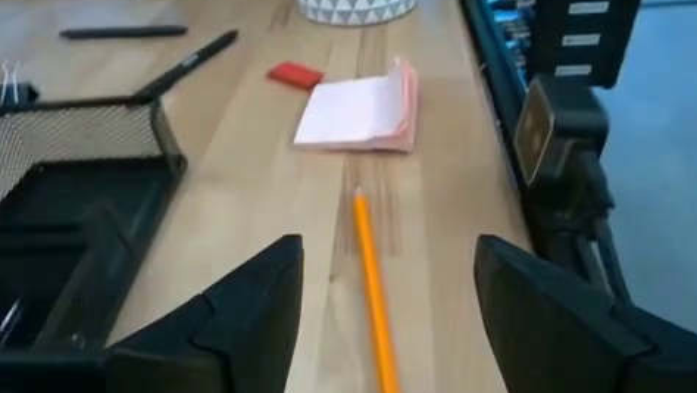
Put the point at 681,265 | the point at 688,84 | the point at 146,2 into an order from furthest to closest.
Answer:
the point at 688,84, the point at 681,265, the point at 146,2

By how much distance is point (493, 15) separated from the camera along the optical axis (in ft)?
1.527

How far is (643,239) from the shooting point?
1.253m

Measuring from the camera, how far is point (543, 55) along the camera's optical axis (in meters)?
0.648

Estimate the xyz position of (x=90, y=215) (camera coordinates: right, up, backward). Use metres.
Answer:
(-0.115, -0.009, -0.209)

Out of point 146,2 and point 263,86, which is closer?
point 263,86

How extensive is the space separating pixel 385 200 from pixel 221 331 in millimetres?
215

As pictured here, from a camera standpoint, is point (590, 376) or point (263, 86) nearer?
point (590, 376)

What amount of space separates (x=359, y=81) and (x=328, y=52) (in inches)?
3.40

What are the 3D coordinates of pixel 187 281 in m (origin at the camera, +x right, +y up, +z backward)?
(-0.081, -0.042, -0.237)

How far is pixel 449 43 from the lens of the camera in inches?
16.90

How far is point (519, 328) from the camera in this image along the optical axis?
8.3cm

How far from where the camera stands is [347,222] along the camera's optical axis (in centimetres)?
26.4

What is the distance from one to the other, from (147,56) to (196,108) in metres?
0.126

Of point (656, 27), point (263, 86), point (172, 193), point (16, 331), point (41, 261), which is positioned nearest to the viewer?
point (16, 331)

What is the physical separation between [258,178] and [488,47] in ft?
0.796

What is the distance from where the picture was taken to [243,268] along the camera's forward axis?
87mm

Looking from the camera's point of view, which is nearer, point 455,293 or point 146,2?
point 455,293

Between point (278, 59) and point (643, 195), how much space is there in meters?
1.320

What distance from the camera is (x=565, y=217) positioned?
0.820ft

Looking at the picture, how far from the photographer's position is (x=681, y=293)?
112.3 cm

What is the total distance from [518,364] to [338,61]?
364 millimetres

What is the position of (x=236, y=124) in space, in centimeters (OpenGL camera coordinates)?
(-8.3, 5.3, -34.7)
